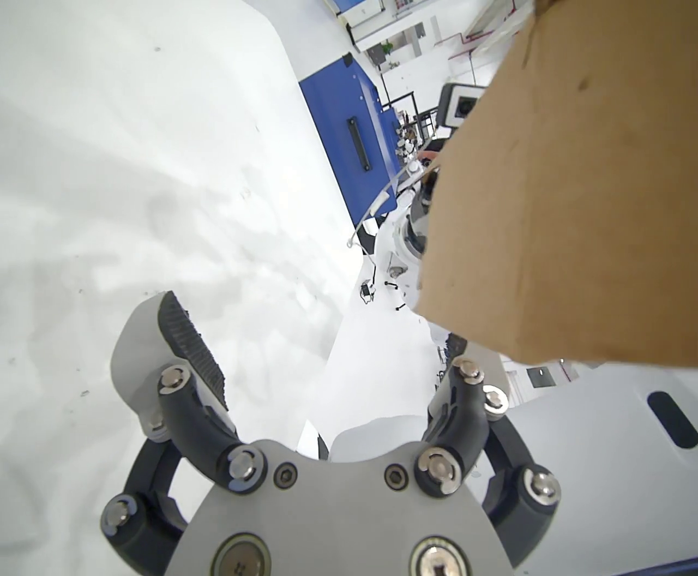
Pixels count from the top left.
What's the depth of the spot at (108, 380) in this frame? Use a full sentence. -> From where the picture was taken, the spot at (108, 380) is about 16.3 centimeters away.
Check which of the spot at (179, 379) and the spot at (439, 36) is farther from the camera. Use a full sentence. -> Comparing the spot at (439, 36) and the spot at (179, 379), the more distant object is the spot at (439, 36).
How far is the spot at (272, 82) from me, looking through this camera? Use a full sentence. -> The distance from the camera to the spot at (272, 82) is 47.1 centimeters.
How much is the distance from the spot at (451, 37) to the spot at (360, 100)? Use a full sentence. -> The spot at (360, 100) lies at a distance from the spot at (451, 37) of about 739.2 centimeters.
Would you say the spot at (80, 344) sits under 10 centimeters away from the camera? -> no
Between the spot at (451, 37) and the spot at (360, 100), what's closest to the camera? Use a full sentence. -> The nearer to the camera, of the spot at (451, 37) and the spot at (360, 100), is the spot at (360, 100).
